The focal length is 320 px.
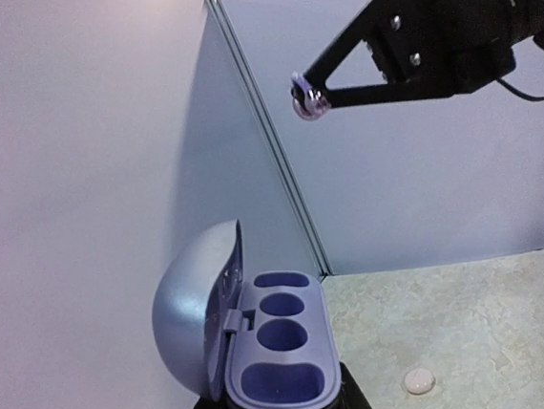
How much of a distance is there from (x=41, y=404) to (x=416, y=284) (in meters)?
0.812

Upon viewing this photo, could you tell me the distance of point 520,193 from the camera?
619mm

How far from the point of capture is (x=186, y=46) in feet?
2.504

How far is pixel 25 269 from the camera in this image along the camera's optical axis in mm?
409

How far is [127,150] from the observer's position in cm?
59.5

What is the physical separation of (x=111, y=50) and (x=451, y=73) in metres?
0.684

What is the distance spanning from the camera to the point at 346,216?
0.924 meters

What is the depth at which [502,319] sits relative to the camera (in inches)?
18.51

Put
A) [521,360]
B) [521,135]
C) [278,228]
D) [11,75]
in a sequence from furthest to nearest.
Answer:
[278,228] → [521,135] → [11,75] → [521,360]

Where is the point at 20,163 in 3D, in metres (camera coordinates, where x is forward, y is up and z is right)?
(0.428, 0.069, -0.419)

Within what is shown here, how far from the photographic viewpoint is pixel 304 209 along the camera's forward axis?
39.02 inches

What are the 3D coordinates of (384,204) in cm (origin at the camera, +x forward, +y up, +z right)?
(84.5, -0.1, 30.3)

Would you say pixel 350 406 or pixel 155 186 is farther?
pixel 155 186

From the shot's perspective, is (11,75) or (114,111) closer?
(11,75)

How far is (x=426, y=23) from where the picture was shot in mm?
131

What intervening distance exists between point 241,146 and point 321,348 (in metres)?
0.811

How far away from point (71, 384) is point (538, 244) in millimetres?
1052

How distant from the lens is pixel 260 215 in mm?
862

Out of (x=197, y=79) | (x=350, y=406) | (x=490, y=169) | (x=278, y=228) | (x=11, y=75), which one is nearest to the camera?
(x=350, y=406)

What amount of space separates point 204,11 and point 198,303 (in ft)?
3.246

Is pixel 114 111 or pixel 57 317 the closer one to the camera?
pixel 57 317

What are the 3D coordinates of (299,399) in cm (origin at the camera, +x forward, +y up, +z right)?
(6.8, -4.7, 0.6)

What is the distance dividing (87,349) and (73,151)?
34.6 cm
